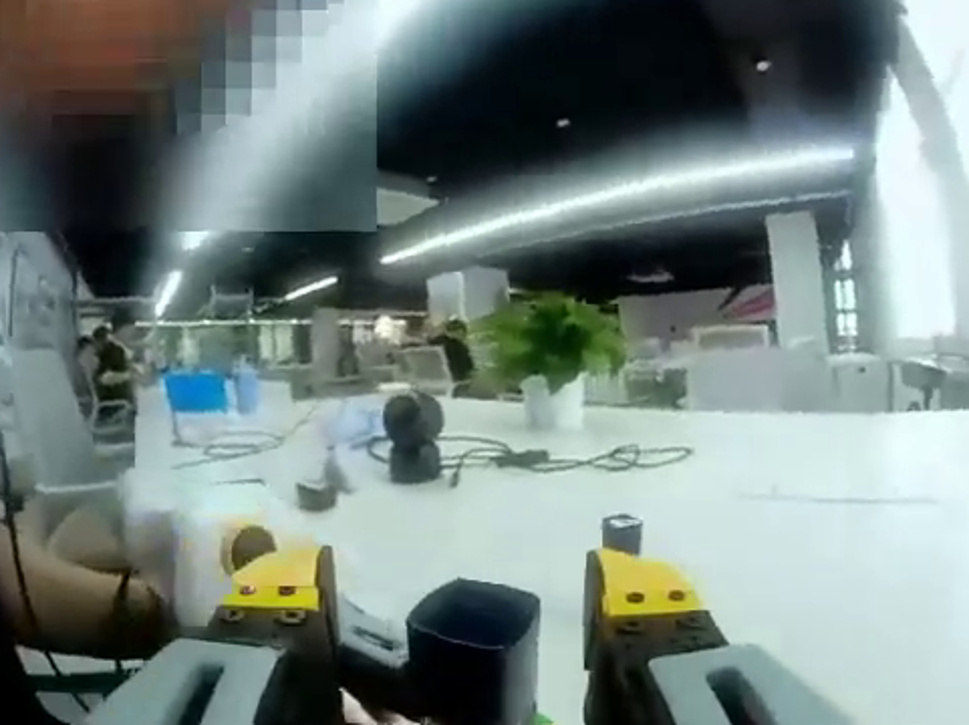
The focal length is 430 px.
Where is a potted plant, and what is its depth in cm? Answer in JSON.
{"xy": [552, 337], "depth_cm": 88.8}
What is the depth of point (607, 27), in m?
1.802
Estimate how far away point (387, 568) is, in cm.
34.4
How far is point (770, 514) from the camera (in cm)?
36.6
